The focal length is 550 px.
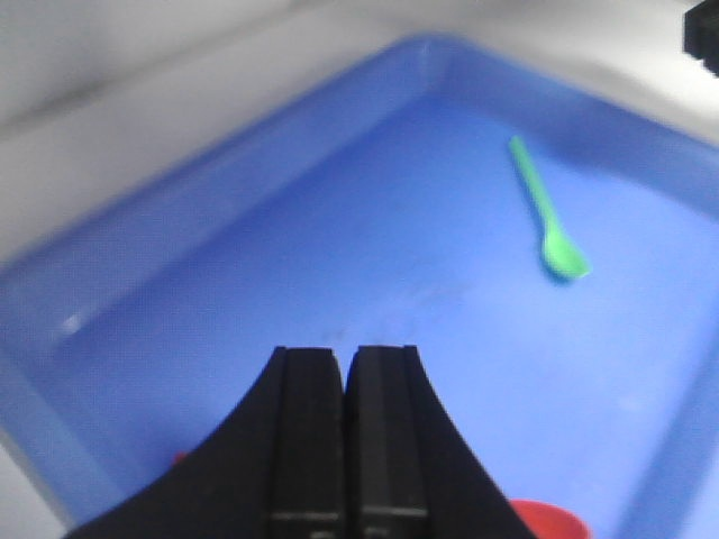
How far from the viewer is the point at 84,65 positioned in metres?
0.368

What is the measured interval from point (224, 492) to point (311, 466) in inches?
0.55

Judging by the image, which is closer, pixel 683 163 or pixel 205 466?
pixel 205 466

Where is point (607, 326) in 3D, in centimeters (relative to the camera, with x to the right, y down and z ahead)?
(11.8, 3.7, 25.1)

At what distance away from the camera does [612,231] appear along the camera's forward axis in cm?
29.4

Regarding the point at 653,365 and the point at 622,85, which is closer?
the point at 653,365

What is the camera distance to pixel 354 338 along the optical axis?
245 millimetres

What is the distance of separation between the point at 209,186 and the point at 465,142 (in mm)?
163

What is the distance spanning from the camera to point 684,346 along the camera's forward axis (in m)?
0.245

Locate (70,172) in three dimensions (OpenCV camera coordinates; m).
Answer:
(-0.164, -0.043, 0.331)

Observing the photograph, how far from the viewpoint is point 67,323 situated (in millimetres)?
242

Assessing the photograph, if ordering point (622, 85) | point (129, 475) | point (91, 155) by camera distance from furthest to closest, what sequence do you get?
point (622, 85), point (91, 155), point (129, 475)

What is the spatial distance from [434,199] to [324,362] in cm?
21.4

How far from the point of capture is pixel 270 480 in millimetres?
74

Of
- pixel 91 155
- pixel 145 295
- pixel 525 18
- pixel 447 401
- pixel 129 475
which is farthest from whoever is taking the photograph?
pixel 525 18

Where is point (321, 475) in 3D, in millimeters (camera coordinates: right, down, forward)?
(-3, 32, 77)

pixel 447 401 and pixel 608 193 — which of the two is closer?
pixel 447 401

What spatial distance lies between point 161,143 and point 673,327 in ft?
0.987

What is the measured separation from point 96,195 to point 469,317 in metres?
0.216

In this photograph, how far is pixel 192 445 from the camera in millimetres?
211

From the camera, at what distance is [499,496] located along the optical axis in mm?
74

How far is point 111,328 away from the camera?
0.246 m

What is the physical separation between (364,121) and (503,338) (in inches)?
6.64
